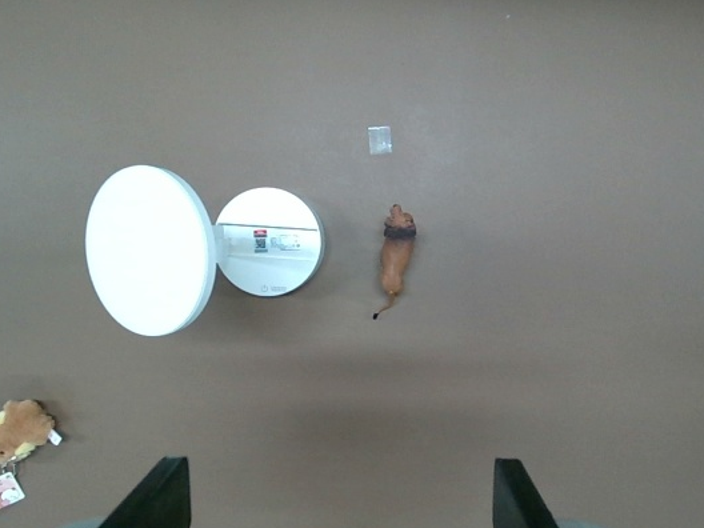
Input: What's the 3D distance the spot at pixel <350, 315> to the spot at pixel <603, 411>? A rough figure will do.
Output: Approximately 31 cm.
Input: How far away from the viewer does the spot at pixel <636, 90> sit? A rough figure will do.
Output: Approximately 55 cm.
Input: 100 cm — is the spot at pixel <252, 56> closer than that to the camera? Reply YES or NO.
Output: YES.
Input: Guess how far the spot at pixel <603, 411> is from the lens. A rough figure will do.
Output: Approximately 57 cm.
